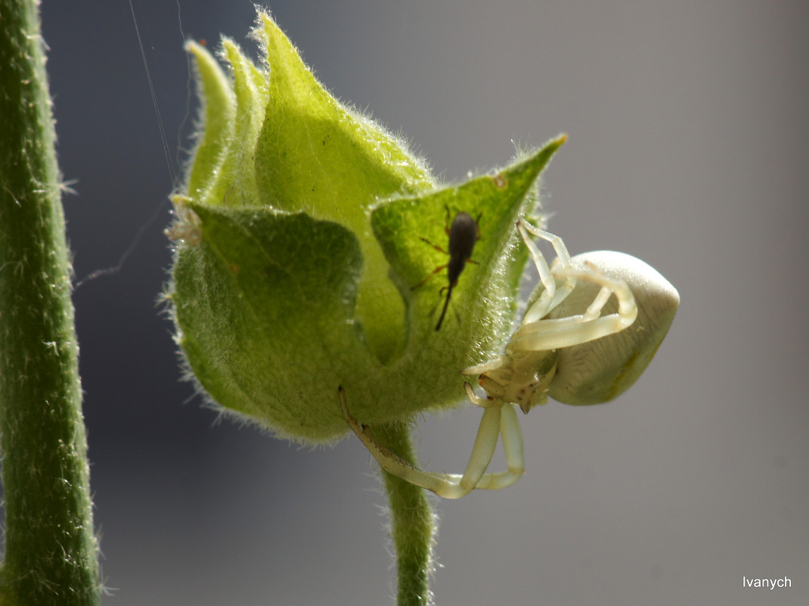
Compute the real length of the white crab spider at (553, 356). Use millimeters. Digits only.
14
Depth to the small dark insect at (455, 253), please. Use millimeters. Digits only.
39
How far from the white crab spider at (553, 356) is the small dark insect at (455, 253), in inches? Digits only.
0.5
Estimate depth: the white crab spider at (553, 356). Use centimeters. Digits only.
5.0
